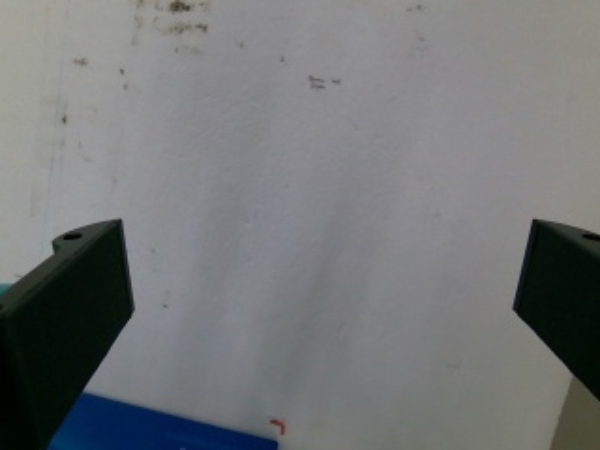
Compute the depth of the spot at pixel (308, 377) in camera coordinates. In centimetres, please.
Roughly 22.6 centimetres from the viewpoint.
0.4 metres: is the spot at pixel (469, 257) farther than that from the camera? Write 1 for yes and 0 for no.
0
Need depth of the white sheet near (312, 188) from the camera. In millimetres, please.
That's 214 millimetres.
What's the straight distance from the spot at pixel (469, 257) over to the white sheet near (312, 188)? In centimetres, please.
Approximately 8.9 centimetres.
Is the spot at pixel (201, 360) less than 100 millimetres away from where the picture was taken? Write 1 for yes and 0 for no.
0
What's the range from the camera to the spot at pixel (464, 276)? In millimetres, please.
I'd estimate 215 millimetres.
